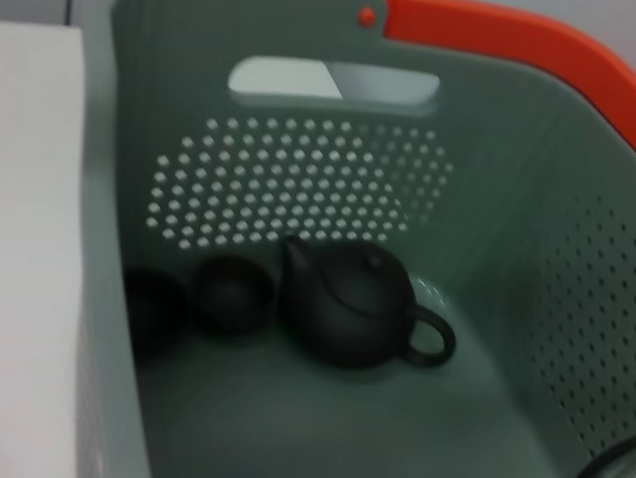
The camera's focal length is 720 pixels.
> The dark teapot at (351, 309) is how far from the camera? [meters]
0.387
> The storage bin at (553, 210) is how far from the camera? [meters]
0.402
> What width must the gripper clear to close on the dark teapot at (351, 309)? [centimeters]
8.4
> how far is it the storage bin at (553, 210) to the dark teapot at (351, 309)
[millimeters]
124
